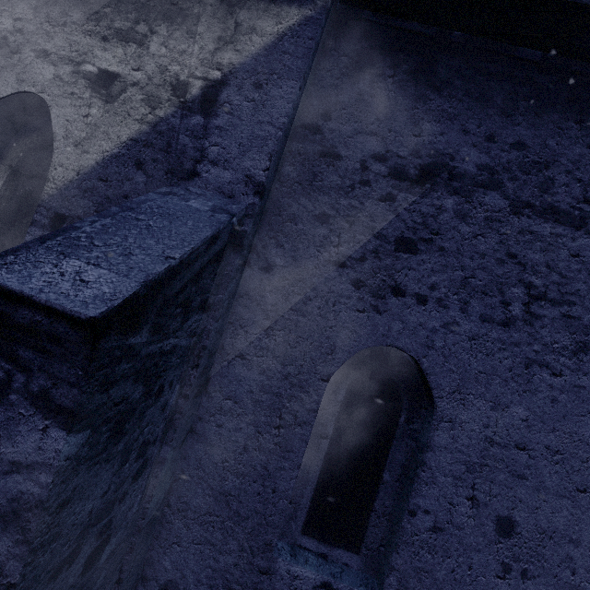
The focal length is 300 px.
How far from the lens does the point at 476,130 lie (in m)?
2.82

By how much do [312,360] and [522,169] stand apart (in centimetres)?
266

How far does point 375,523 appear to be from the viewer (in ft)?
9.16

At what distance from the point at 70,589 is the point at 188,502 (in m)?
1.10

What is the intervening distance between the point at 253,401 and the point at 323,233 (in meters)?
1.72

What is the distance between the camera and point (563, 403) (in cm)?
258

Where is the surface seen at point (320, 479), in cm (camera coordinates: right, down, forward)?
(25, 179, 286)

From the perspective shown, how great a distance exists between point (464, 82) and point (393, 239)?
5.57ft

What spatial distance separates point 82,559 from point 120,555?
716 millimetres

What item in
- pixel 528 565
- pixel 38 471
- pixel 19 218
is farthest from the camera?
pixel 19 218

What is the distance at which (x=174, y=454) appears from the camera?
8.46ft

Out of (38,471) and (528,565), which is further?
(528,565)

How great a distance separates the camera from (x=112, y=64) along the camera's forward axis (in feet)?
9.02

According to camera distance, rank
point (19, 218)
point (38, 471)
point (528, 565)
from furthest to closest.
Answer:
1. point (19, 218)
2. point (528, 565)
3. point (38, 471)

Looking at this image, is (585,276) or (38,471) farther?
(585,276)

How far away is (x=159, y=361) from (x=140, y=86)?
254cm

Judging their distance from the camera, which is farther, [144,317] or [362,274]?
[362,274]

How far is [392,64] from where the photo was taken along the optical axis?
2932 millimetres

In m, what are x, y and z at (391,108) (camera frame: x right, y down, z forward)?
(0.95, -1.83, 2.90)

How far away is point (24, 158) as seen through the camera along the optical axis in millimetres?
3107

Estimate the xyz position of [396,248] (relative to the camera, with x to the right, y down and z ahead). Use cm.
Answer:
(96, -44, 279)

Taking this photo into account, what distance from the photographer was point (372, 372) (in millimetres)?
2904

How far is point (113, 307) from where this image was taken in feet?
4.24
